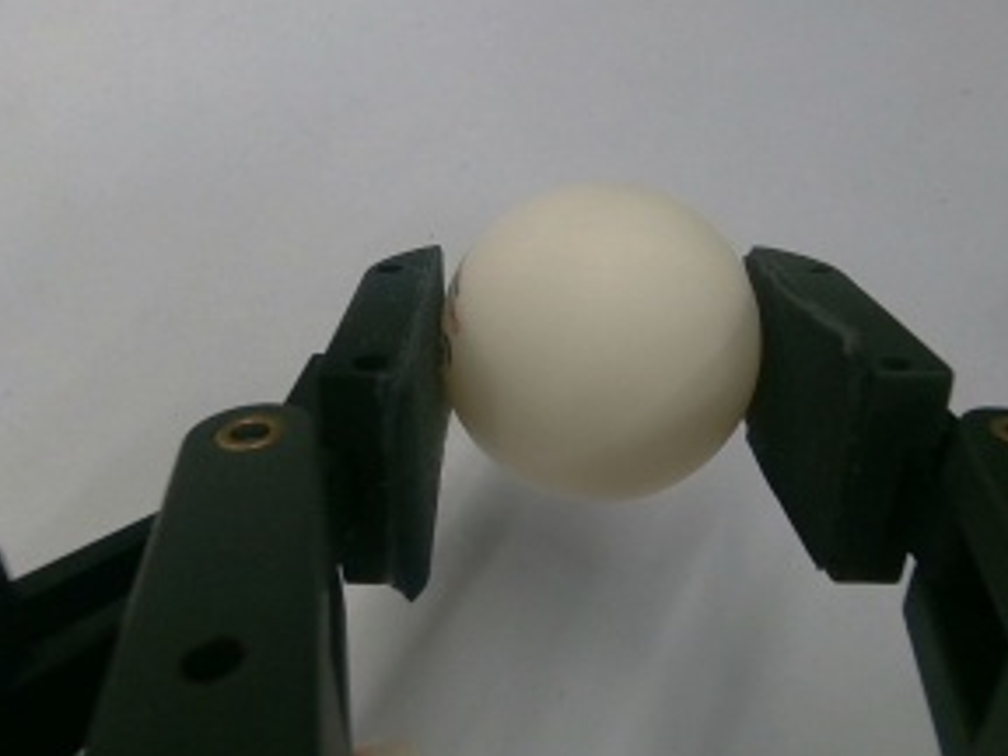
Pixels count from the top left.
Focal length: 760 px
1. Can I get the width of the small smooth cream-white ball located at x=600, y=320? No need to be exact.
4 centimetres.
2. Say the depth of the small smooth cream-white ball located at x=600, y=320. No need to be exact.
10 centimetres.
